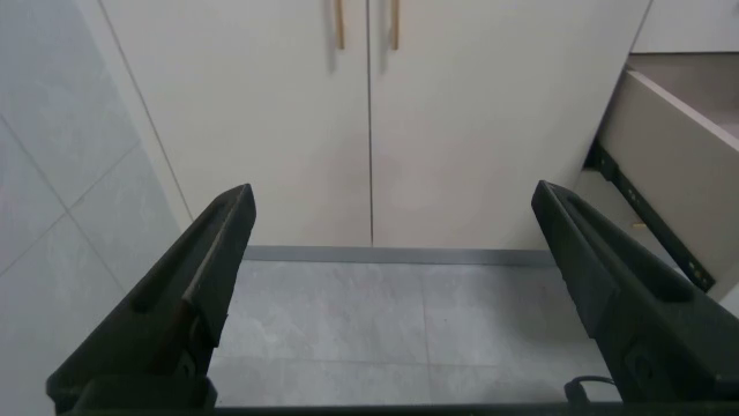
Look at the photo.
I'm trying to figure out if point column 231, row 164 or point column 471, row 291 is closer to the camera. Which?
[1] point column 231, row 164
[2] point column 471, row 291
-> [1]
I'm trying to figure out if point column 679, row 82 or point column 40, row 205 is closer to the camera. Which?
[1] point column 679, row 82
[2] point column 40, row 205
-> [2]
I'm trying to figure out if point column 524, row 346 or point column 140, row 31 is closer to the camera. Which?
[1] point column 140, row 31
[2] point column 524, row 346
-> [1]
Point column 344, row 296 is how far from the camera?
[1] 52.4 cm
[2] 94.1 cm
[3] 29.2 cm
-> [2]
